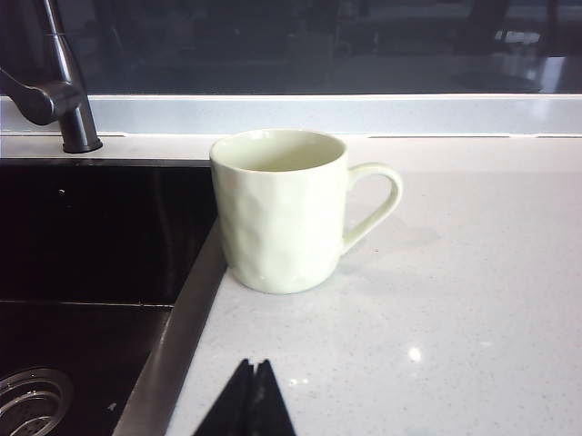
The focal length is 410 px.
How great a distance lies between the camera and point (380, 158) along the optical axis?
1.686 feet

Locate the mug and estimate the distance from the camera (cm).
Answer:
(281, 209), 24.0 cm

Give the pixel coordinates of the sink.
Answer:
(91, 237)

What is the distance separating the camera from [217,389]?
210mm

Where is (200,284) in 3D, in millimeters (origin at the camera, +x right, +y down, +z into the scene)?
(-66, 47, 283)

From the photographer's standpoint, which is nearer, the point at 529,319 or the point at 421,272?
the point at 529,319

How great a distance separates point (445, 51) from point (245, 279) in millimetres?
448

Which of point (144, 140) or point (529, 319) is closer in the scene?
point (529, 319)

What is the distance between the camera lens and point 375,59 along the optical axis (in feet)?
1.851

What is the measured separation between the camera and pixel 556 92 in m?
0.569

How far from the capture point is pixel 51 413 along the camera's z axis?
0.211m

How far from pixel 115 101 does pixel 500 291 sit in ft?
1.792

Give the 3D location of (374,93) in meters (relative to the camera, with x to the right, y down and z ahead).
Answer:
(0.110, -0.174, 0.584)

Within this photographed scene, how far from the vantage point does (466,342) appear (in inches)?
9.38

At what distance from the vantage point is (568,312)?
26.0 centimetres

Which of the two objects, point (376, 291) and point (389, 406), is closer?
point (389, 406)

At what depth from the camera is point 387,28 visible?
54.6 cm

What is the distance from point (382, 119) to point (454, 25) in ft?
0.478

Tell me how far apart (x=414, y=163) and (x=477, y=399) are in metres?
0.334
